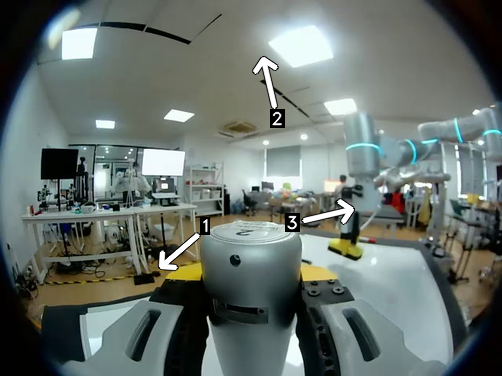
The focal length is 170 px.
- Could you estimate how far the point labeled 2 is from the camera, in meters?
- 1.6 m
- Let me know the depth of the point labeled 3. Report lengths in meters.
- 0.4 m
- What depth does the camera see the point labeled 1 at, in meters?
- 1.7 m
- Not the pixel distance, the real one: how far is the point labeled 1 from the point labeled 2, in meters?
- 3.0 m
